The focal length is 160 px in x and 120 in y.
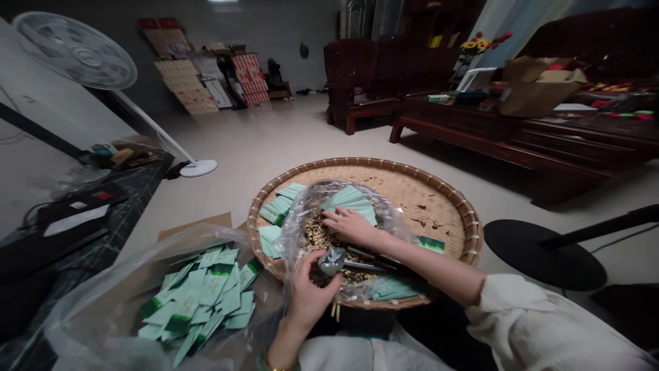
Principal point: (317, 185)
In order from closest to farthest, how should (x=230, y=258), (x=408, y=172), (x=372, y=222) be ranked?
(x=372, y=222) < (x=230, y=258) < (x=408, y=172)

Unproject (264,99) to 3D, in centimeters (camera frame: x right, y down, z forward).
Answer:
(-140.2, -299.7, 422.3)

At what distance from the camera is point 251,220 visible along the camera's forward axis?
0.510 m

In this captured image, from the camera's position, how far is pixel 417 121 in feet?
4.561

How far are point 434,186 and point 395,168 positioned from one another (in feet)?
0.558

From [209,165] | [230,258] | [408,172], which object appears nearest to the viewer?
[230,258]

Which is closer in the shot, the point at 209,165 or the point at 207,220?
the point at 207,220

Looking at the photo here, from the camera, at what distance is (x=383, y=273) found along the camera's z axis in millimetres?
351

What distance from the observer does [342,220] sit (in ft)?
1.234

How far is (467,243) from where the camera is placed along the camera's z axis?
1.306 feet

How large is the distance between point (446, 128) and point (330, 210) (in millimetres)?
1373

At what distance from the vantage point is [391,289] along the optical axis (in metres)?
0.319

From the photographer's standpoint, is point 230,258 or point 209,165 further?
point 209,165

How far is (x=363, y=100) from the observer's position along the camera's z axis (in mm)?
1793

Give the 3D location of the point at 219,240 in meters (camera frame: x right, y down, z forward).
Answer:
(-0.340, 0.253, 0.553)

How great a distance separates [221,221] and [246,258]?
0.264 metres

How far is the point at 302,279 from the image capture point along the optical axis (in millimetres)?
264

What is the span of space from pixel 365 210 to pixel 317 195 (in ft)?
0.468

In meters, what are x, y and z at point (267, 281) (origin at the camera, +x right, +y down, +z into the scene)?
(-0.135, 0.341, 0.431)

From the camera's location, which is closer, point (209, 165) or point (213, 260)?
point (213, 260)

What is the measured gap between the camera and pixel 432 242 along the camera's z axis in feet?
1.443

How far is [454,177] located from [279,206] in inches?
73.36

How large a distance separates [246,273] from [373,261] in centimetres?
36.2
